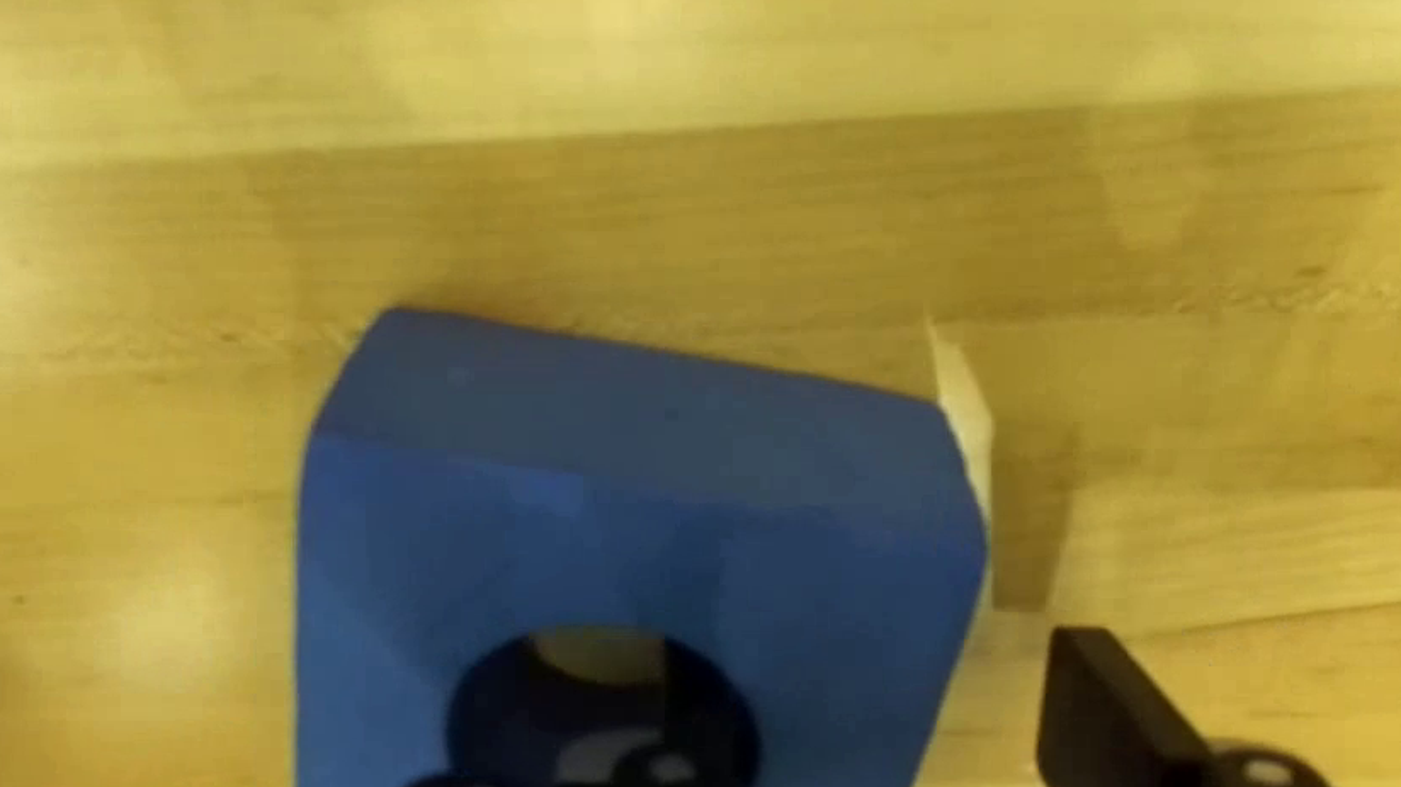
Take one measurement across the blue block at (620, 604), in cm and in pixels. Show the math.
True span ≈ 7.5 cm
Endpoints: (297, 597), (973, 612)
Span in pixels = √((973 − 297)² + (612 − 597)²) = 676 px
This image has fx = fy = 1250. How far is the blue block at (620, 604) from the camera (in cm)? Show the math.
Depth = focal length × true span ÷ span in pixels = 1250 × 7.5 ÷ 676 = 13.9 cm
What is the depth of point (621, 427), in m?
0.140
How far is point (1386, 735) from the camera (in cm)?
18.8
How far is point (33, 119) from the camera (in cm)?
14.9
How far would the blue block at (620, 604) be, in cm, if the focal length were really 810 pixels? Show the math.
Depth = focal length × true span ÷ span in pixels = 810 × 7.5 ÷ 676 = 9.0 cm
